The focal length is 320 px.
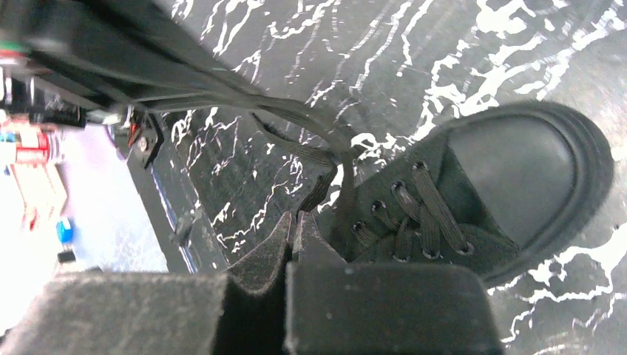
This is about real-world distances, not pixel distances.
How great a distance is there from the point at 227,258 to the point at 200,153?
12.6cm

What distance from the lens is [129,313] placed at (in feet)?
0.101

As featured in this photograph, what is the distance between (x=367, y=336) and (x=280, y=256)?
0.063 meters

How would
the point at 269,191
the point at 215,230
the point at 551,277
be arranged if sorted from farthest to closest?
the point at 215,230
the point at 269,191
the point at 551,277

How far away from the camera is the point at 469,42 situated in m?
0.191

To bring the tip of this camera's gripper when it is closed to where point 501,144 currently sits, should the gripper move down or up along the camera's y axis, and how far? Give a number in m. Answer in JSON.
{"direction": "up", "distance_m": 0.034}

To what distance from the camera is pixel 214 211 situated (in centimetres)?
36.2

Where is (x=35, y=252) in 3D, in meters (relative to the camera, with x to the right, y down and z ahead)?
(-0.695, 0.179, 0.792)

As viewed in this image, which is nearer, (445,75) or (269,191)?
(445,75)

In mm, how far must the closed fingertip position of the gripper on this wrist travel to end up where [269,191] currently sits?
159

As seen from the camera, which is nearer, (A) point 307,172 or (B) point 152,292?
(B) point 152,292

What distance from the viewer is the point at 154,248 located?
462 millimetres

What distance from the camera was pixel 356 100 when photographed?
0.241 meters

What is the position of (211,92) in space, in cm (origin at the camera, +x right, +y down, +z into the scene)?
(-6.3, -5.4, 19.7)

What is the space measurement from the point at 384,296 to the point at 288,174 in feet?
0.848

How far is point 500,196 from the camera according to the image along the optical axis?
0.469 feet

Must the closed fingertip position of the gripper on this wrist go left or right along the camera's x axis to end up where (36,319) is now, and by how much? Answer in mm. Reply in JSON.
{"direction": "left", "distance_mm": 19}

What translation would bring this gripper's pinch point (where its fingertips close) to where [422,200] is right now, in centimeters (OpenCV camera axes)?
(6.3, -0.8, 1.4)

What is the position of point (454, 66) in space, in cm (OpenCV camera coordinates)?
(8.7, -7.1, 19.7)

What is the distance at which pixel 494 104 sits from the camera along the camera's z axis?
18.4 cm

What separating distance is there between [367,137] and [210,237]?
233 millimetres

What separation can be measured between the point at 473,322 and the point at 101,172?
0.694 meters

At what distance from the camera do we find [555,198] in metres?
0.133

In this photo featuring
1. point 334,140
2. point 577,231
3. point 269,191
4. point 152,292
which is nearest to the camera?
point 152,292

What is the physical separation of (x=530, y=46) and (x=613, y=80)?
41 millimetres

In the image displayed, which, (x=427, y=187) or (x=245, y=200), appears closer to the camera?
(x=427, y=187)

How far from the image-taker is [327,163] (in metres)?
0.260
